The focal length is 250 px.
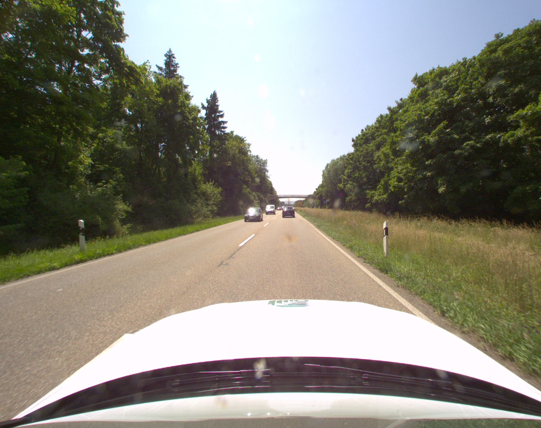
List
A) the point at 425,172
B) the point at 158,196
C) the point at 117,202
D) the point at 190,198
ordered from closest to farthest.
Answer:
the point at 117,202 < the point at 425,172 < the point at 158,196 < the point at 190,198

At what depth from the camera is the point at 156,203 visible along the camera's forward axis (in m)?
21.9

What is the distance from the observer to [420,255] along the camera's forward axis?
7.77 m

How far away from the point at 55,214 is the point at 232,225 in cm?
1211

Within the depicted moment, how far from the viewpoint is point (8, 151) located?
43.3 ft

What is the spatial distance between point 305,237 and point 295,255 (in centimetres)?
465

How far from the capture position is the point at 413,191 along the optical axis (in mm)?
21591

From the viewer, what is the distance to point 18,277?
19.3ft

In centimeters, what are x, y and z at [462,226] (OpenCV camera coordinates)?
(1145, 75, 1420)

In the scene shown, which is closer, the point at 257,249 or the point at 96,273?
the point at 96,273

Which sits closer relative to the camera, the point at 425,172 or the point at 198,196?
the point at 425,172

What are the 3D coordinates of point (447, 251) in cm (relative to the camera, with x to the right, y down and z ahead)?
(564, 118, 765)

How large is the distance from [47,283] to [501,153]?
2648 centimetres

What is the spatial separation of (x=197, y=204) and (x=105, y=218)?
1669cm

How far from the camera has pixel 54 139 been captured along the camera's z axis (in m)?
12.3

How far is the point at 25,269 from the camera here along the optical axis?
6.16 metres

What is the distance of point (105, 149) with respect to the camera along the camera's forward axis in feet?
65.5

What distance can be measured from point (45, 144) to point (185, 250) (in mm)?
9114

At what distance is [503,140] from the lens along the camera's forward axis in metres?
14.7

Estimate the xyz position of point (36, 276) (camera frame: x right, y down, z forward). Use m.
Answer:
(-5.24, 1.39, 6.01)

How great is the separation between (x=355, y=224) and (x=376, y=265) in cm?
960

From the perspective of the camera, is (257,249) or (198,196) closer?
(257,249)

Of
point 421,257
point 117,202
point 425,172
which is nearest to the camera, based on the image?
point 421,257
